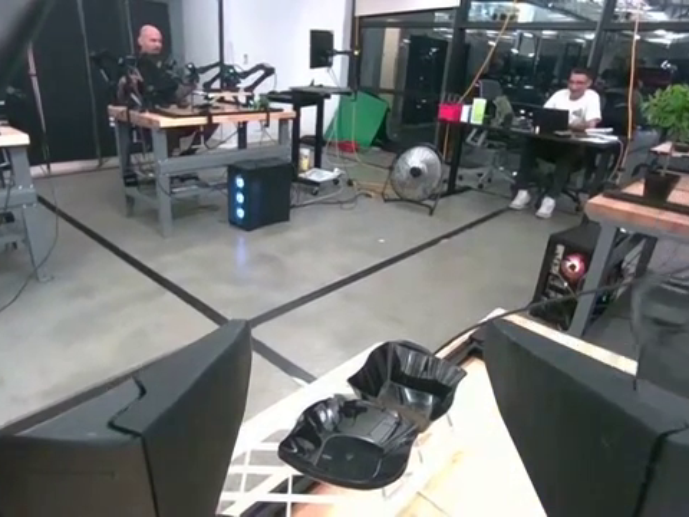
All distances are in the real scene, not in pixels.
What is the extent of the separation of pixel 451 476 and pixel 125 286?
2639 mm

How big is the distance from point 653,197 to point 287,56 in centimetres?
424.4

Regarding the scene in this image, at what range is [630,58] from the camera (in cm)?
407.1

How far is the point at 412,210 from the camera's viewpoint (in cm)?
432.5

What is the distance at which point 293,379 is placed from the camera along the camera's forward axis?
204.7cm

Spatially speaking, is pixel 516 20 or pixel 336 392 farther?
pixel 516 20

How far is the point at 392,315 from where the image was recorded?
261.0cm

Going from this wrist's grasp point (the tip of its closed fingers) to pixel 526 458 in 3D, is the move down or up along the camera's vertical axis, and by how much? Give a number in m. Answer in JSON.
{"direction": "down", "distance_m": 0.019}

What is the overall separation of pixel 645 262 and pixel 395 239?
5.431 feet

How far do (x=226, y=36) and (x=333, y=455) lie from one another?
5115 mm

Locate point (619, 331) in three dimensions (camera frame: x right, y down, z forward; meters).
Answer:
(1.313, 0.347, 2.247)

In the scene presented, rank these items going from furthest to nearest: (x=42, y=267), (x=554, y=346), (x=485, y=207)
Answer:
(x=485, y=207) → (x=42, y=267) → (x=554, y=346)

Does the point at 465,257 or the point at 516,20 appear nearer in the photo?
the point at 465,257

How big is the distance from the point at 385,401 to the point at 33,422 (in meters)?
1.85

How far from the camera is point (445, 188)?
4.79 meters

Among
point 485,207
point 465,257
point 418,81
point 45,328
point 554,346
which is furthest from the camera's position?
point 418,81

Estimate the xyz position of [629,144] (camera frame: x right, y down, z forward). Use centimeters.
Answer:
(208.8, -83.7, 346.2)

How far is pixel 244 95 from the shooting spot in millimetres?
3742

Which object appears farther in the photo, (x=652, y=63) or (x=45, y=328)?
(x=652, y=63)

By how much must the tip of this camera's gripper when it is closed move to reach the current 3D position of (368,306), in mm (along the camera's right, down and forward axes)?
(127, 257, 2572)

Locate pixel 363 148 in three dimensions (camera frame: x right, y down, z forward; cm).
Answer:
(23.4, -135.0, 575.2)

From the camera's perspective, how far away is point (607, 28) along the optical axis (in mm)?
4127

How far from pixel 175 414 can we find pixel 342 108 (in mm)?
5830

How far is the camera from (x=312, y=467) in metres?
0.33

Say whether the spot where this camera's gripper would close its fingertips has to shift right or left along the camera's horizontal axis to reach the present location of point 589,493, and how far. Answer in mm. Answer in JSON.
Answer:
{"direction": "right", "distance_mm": 32}

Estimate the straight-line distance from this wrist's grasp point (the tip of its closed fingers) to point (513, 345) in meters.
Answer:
0.03

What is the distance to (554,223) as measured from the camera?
4.23m
